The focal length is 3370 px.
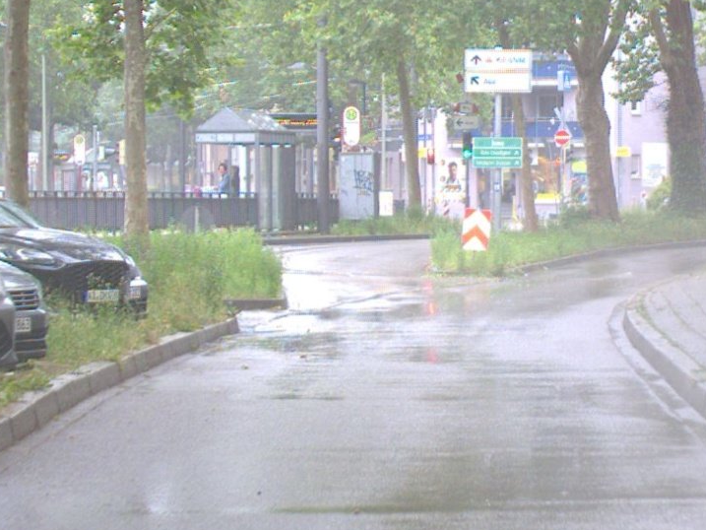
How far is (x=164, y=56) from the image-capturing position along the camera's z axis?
1852 inches

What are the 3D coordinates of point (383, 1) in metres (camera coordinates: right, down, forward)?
(0.66, -5.64, 72.70)

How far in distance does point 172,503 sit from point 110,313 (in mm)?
10886

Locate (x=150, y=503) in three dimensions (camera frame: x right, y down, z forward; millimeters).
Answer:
(-1005, 1177, 16765)

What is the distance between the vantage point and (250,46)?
48162 millimetres

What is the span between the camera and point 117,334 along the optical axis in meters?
27.1

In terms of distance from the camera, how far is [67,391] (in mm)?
22210

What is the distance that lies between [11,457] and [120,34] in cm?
2959

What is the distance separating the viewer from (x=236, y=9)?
47365 mm

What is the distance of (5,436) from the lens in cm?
1909

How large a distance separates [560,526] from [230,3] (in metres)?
22.8

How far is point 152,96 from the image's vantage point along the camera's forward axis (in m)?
47.8

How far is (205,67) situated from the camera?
1888 inches

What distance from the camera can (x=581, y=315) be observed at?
68649mm

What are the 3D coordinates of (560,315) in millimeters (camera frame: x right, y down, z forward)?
(4236, 1019, 68751)
